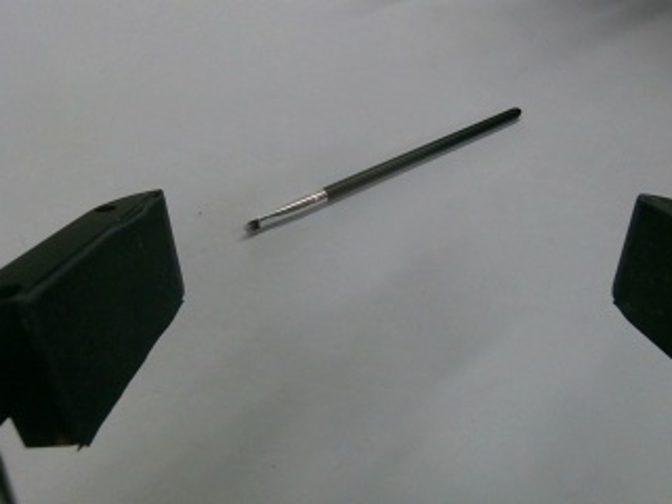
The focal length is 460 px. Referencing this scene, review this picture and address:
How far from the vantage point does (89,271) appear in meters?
0.069

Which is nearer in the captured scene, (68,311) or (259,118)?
(68,311)

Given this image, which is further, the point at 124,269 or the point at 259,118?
the point at 259,118

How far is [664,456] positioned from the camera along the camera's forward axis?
5.83 inches

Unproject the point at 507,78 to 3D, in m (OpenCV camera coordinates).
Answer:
(0.093, -0.095, 0.241)

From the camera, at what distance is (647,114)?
23.4 cm

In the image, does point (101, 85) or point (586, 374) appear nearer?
point (586, 374)

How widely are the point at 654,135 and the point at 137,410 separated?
268mm

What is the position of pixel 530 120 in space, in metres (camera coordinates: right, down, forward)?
(0.100, -0.067, 0.226)

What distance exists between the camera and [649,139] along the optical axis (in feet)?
0.739

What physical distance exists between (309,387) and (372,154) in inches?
4.26

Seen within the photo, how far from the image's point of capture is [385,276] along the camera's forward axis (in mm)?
178

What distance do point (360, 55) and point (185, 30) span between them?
0.091 metres

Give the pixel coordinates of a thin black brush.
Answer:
(379, 169)

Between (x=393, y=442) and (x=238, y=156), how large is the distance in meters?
0.133

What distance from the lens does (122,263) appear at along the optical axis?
0.253 feet

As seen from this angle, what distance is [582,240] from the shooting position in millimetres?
191

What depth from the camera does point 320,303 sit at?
171mm
